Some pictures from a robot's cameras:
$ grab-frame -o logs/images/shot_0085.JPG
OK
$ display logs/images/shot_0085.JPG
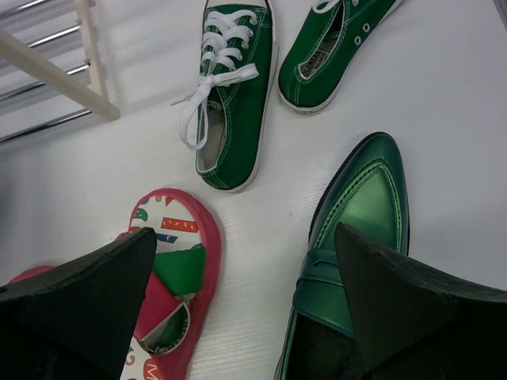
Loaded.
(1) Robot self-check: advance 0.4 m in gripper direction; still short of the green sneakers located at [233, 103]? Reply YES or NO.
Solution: NO
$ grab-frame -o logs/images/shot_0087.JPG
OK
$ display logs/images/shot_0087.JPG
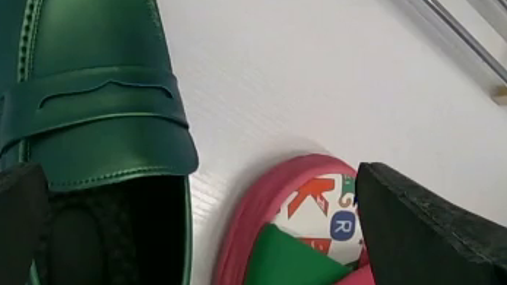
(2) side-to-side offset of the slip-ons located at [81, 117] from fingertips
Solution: left 0.060 m
